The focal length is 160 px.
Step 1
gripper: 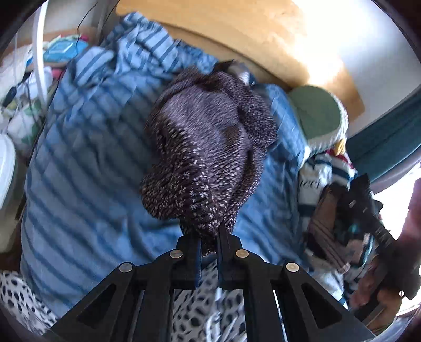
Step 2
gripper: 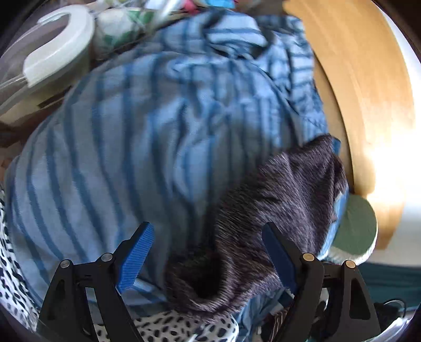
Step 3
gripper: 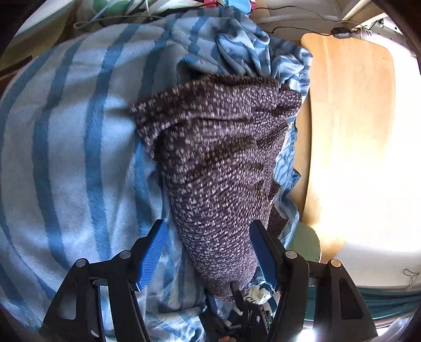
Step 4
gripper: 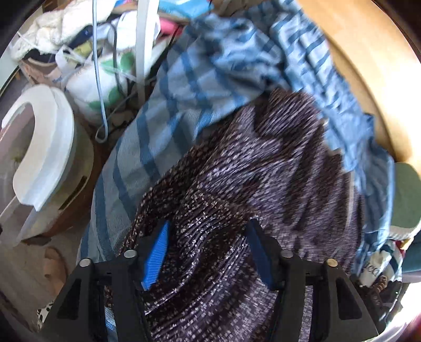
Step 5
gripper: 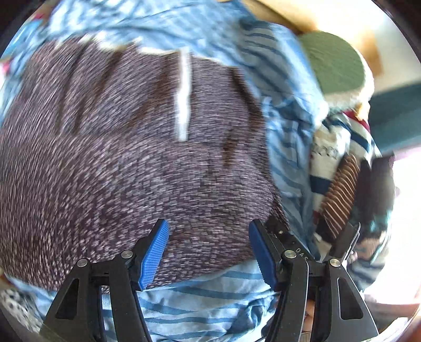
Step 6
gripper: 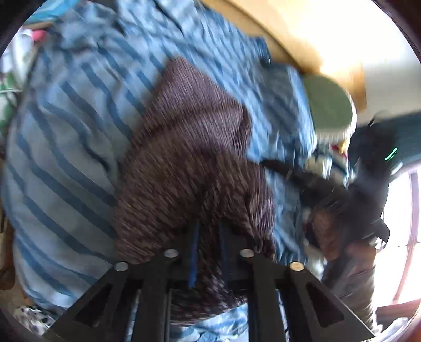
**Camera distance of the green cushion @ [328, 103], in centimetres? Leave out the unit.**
49.8

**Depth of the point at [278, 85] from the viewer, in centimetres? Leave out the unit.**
40.8

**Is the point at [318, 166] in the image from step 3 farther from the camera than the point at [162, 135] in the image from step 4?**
yes

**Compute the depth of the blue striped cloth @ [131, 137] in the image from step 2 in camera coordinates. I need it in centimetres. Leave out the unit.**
17.3

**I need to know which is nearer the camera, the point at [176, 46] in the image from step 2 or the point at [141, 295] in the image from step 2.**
point at [141, 295] in the image from step 2

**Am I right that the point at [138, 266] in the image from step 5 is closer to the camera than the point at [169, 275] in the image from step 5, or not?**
yes

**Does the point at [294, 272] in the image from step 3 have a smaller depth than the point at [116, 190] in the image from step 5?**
yes

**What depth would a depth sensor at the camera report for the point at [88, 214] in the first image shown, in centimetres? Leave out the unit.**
17.8

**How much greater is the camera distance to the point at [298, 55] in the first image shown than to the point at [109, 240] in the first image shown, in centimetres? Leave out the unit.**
28.5

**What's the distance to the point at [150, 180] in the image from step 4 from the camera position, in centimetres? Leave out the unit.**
16.9

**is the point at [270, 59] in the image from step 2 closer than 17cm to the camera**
no

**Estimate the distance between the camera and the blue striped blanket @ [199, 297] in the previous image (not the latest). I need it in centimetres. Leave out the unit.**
20.1

